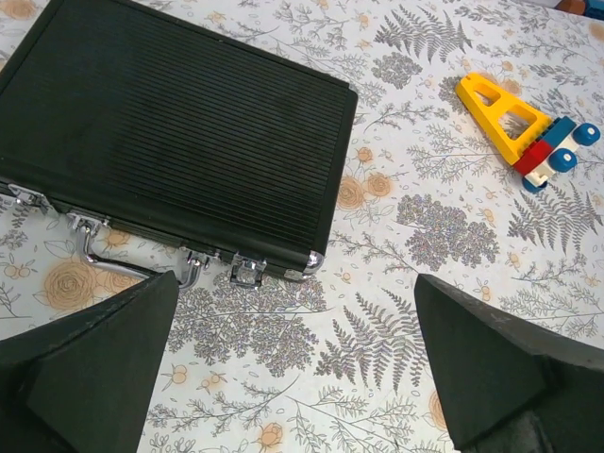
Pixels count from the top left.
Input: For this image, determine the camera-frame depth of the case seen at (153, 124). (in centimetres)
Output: 34.0
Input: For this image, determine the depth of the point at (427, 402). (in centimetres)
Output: 38.6
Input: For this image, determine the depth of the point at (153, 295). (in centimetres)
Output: 12.6
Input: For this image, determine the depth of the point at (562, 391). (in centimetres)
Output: 6.5
